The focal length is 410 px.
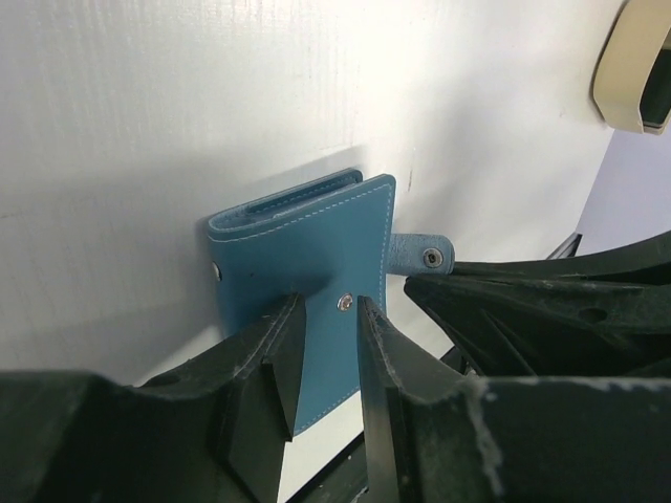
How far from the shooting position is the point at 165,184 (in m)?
0.115

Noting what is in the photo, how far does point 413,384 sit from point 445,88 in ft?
0.564

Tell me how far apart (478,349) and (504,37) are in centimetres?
17.1

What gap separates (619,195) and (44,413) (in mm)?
770

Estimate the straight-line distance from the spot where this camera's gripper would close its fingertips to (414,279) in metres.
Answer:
0.063

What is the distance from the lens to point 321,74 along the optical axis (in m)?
0.140

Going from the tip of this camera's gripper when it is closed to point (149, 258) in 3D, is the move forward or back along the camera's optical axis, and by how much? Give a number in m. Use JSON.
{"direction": "back", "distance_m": 0.030}

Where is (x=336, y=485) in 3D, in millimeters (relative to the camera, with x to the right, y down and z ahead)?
(0, 168, 300)

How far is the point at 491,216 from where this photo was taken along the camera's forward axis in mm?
320

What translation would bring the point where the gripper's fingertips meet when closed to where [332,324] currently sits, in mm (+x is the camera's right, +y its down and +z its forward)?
(3, 13, 32)

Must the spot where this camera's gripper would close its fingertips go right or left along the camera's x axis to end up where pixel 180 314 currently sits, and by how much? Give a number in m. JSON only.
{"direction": "left", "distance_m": 0.047}

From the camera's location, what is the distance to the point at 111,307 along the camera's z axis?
0.117 metres

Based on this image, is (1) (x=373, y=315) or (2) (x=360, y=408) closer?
(1) (x=373, y=315)

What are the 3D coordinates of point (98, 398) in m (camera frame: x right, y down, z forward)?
(-0.020, 0.012, 0.035)

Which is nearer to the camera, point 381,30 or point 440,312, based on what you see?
point 381,30

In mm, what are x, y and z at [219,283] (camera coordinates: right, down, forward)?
(-39, 9, 136)

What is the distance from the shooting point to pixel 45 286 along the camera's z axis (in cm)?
10.2

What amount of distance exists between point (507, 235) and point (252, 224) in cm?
30.4

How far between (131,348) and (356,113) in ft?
0.381

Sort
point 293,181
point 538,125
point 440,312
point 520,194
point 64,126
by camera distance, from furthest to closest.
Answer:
point 520,194 → point 538,125 → point 440,312 → point 293,181 → point 64,126

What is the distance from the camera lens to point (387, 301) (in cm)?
24.5

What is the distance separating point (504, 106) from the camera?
0.259 m

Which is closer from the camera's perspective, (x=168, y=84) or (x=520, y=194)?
(x=168, y=84)

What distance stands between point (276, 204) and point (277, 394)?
70mm

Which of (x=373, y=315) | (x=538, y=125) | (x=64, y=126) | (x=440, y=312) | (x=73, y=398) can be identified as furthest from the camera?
(x=538, y=125)

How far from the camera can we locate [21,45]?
81 mm

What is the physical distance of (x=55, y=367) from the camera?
11.2 cm
